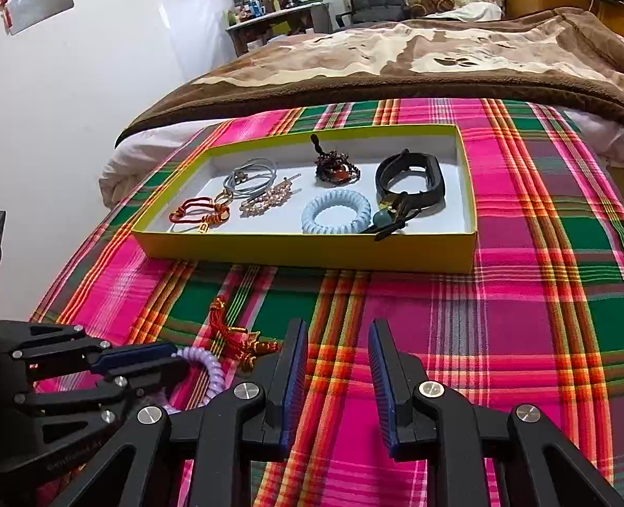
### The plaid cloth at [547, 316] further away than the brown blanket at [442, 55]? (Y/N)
N

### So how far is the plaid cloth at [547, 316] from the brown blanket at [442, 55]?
Around 961 mm

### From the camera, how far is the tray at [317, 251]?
Around 200 mm

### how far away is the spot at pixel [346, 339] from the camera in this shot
Around 173 mm

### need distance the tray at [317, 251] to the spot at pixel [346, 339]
Around 58 mm

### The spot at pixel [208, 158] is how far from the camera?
Around 353 mm

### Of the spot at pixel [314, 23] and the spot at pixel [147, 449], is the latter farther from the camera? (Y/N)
N

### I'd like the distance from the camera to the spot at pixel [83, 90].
Around 1103 mm

